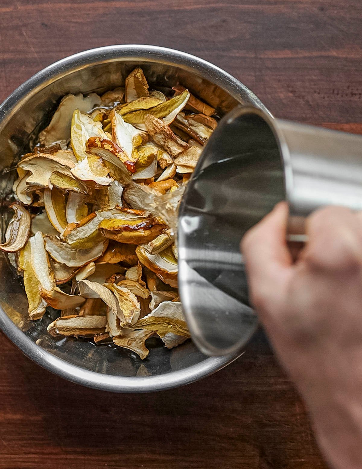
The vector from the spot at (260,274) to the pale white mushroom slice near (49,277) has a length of 0.161 m.
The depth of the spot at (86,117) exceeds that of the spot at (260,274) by 0.127 m.
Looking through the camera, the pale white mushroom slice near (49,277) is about 0.356 m away.
